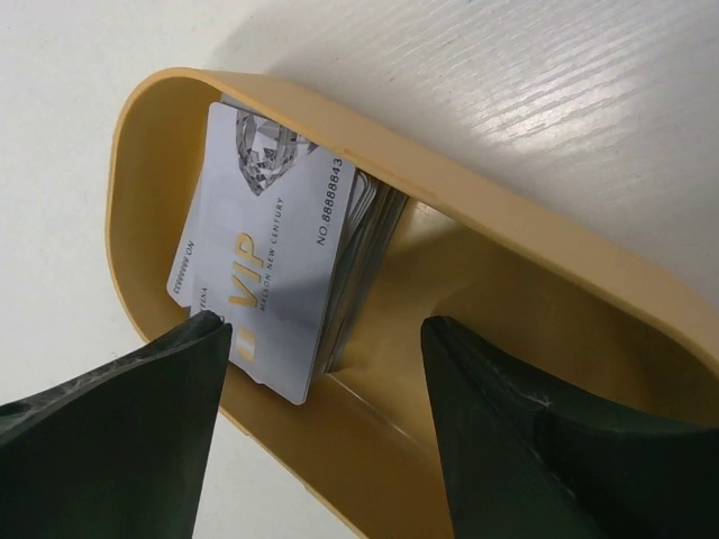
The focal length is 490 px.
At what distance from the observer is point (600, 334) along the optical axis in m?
0.132

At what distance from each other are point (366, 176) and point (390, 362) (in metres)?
0.070

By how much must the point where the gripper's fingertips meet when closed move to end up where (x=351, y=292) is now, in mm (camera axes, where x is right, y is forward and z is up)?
(8, 5, 10)

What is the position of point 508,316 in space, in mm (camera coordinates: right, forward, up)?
(43, 144, -14)

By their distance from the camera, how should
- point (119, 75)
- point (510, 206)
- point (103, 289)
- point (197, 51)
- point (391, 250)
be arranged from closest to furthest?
point (510, 206)
point (391, 250)
point (197, 51)
point (119, 75)
point (103, 289)

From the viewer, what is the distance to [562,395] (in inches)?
3.39

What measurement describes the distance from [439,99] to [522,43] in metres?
0.025

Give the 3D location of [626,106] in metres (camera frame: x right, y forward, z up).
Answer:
(0.063, 0.118, 0.039)

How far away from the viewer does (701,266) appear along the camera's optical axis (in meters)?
0.119

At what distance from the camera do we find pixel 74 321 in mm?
283

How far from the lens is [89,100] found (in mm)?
220

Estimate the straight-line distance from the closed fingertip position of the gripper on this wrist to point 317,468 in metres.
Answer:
0.047

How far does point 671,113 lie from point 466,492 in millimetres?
97

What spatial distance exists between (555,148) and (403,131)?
4.3 centimetres

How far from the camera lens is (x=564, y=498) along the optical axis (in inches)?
2.50

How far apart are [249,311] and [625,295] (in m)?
0.111

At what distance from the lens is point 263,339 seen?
162mm

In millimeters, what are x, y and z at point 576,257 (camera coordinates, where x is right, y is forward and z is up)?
(45, 102, 2)

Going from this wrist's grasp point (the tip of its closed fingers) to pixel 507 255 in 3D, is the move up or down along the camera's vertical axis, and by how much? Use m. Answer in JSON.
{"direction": "up", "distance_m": 0.022}

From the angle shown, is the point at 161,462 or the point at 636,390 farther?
the point at 636,390

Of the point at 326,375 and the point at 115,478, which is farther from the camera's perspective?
the point at 326,375

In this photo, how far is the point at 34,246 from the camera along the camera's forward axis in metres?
0.285

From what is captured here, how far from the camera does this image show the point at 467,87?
134mm

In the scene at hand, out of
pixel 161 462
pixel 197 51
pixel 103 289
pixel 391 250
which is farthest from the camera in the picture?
pixel 103 289

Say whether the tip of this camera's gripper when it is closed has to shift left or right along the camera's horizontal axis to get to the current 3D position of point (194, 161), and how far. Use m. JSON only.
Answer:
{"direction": "left", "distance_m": 0.050}

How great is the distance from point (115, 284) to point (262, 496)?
12.8cm

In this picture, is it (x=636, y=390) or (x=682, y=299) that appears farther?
(x=636, y=390)
